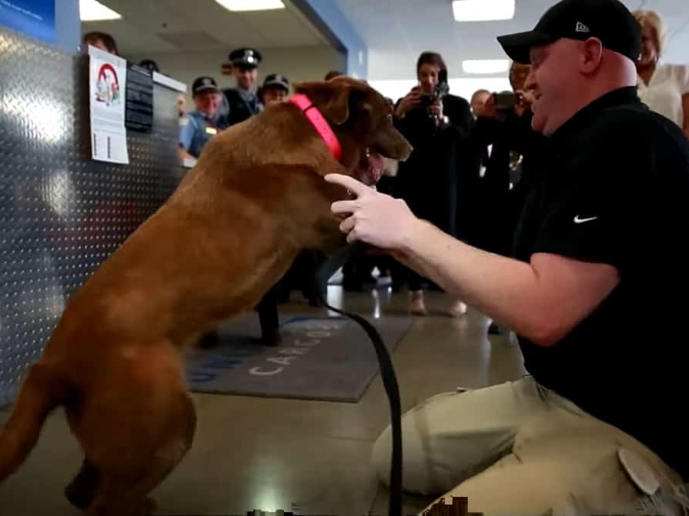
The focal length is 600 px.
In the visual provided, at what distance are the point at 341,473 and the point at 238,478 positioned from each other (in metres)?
0.31

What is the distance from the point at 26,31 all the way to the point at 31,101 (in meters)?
0.32

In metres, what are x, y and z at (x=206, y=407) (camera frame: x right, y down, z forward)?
(-0.56, 0.61, 2.48)

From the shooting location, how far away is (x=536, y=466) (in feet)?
4.23

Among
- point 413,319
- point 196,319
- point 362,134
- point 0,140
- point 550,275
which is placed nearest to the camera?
point 550,275

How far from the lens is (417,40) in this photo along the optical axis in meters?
9.73

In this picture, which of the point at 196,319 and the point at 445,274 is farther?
the point at 196,319

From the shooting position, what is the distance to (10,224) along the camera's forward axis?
2.47 metres

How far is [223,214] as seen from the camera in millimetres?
1467

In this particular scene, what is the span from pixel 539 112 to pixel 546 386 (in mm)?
686

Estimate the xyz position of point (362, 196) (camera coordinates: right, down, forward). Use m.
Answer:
(0.04, -0.12, 1.17)

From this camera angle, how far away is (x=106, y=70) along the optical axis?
291 centimetres

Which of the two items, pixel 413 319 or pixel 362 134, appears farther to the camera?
pixel 413 319

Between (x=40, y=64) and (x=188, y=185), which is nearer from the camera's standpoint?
(x=188, y=185)

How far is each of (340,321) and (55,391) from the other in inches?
124

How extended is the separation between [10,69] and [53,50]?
0.91ft

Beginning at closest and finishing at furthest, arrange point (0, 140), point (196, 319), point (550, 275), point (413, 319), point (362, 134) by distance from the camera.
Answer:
1. point (550, 275)
2. point (196, 319)
3. point (362, 134)
4. point (0, 140)
5. point (413, 319)

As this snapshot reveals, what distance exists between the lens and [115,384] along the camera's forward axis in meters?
1.21

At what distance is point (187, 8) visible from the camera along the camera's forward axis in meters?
8.07

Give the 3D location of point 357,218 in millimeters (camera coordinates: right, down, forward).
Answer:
(26, -76, 1144)

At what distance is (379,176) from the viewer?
2082 millimetres

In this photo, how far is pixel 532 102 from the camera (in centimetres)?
150

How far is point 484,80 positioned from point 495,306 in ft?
40.1
